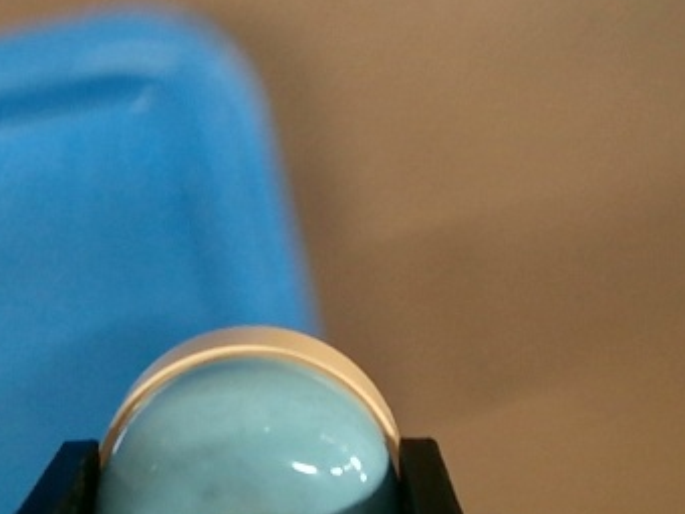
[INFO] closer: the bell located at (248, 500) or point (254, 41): the bell located at (248, 500)
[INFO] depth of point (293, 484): 13 cm
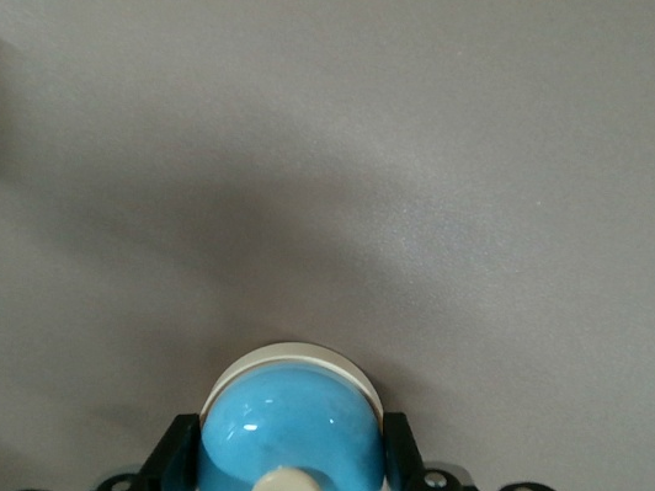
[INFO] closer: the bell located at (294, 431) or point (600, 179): the bell located at (294, 431)
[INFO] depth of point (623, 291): 16 cm
